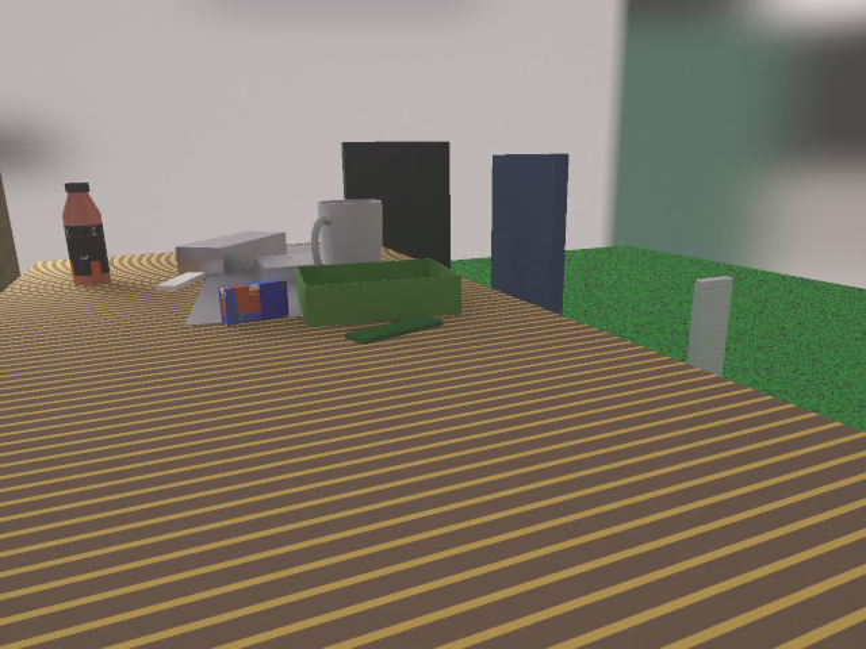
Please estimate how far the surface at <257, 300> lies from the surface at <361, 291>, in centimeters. 11.7 cm
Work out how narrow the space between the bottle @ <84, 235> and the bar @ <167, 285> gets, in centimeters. 10.1 cm
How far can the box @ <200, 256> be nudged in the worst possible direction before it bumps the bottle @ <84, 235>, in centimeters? 9.3 cm
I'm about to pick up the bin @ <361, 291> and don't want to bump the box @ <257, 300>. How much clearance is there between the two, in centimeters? 1.5 cm
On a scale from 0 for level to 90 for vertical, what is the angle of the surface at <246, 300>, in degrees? 90 deg
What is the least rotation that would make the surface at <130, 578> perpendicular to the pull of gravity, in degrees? 0 deg
